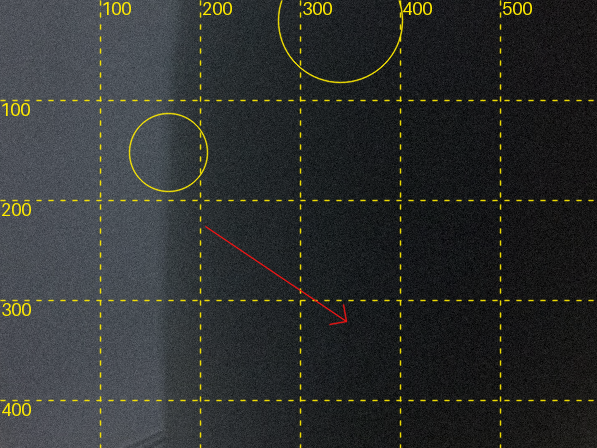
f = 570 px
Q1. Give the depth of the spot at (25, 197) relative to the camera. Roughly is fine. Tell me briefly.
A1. Roughly 540 mm from the viewpoint.

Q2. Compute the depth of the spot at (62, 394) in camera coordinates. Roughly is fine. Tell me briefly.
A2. Around 650 mm.

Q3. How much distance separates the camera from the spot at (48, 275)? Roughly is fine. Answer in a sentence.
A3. I'd estimate 589 mm.

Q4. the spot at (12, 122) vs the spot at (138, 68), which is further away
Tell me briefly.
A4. Looks like the spot at (138, 68).

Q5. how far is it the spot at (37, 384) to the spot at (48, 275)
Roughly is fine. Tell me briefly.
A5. Roughly 145 mm in a straight line.

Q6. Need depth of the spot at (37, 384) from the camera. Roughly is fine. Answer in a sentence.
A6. It's roughly 620 mm from the lens.

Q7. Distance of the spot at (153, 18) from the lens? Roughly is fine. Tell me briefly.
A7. Estimated at 570 mm.

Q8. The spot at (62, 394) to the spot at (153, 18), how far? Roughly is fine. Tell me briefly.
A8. Just about 463 mm.

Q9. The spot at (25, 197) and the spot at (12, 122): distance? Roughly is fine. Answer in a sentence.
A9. I get 80 mm.

